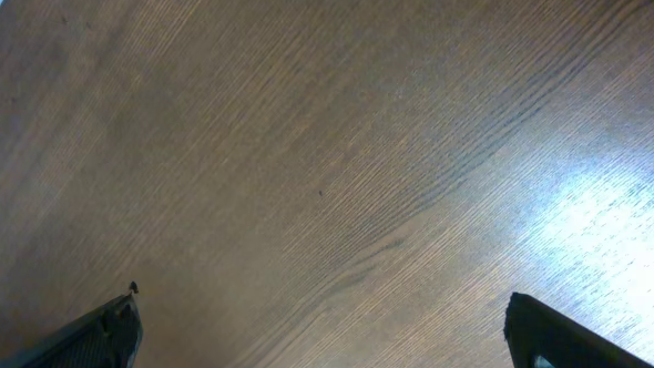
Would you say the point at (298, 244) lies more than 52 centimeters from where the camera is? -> nope
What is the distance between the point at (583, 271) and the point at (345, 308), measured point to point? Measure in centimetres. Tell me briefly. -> Approximately 21.8 centimeters.
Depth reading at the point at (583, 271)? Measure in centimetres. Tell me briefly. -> 32.8 centimeters.
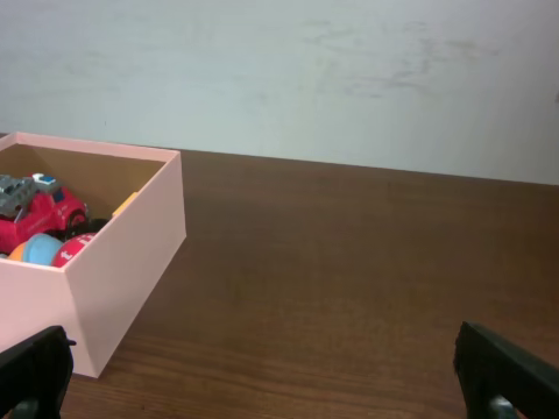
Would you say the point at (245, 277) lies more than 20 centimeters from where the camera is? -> yep
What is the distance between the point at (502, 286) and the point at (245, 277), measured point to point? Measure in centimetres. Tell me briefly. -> Approximately 25.8 centimeters.
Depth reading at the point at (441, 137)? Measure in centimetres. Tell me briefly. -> 59.1 centimeters.
